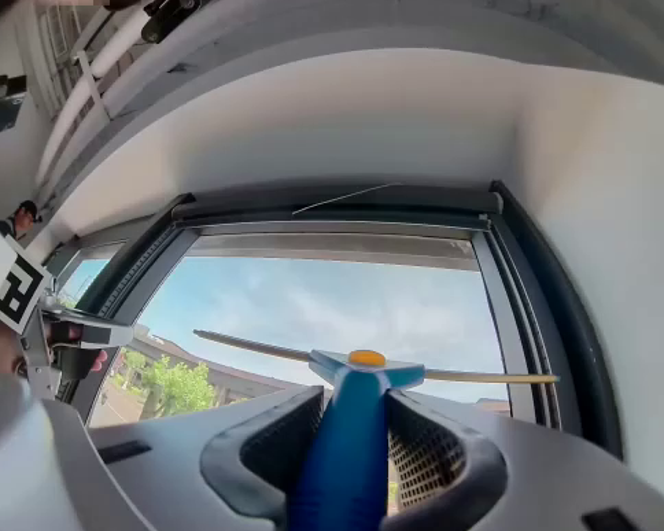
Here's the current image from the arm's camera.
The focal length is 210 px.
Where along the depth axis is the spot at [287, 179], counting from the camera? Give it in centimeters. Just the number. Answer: 52.2
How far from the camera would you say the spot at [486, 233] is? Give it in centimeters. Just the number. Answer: 33.3
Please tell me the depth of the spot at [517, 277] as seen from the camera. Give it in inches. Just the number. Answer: 8.9
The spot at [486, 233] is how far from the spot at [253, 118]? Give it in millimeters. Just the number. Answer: 557
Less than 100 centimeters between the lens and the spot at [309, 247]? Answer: Yes.
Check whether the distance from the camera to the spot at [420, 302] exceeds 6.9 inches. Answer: Yes.
